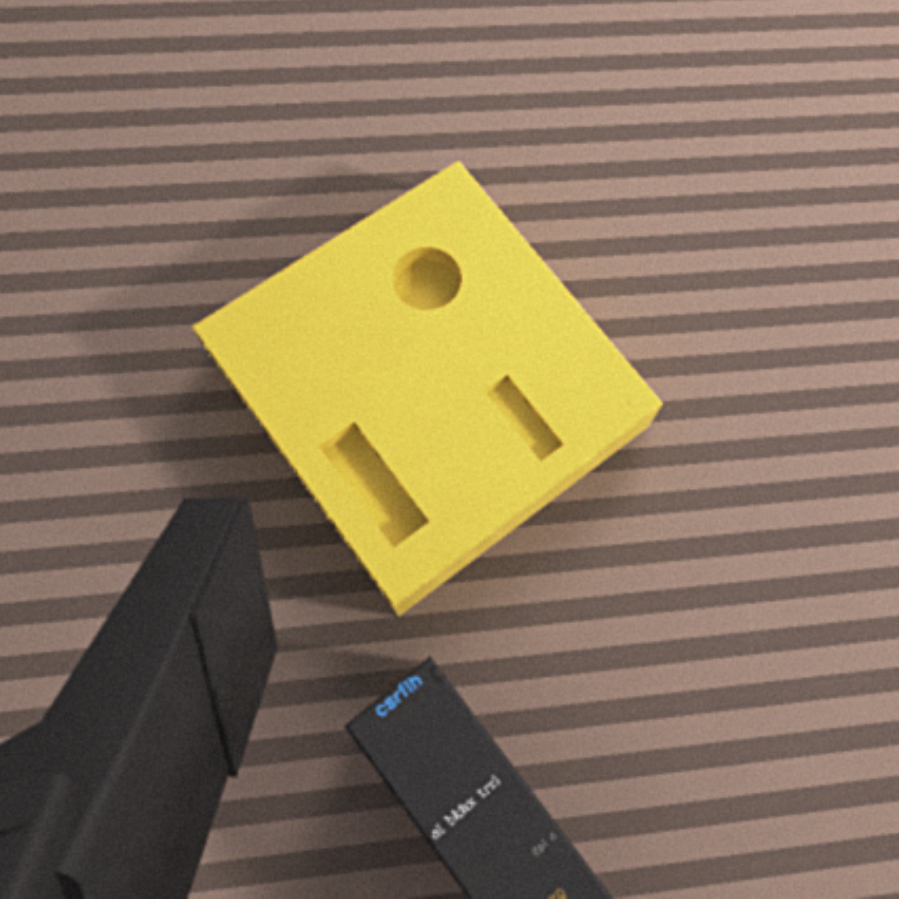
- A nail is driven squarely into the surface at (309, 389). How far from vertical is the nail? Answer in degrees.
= 0
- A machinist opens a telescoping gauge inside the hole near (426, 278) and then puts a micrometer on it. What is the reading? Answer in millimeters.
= 16
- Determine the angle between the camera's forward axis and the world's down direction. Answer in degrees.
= 15
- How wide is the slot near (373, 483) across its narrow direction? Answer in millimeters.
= 9
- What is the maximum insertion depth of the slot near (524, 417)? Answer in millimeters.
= 4
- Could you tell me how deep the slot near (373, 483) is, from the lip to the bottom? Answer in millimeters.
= 5
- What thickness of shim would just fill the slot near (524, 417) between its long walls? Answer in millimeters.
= 7
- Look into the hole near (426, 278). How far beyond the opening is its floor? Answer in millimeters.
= 7
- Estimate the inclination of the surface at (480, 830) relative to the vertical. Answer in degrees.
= 90
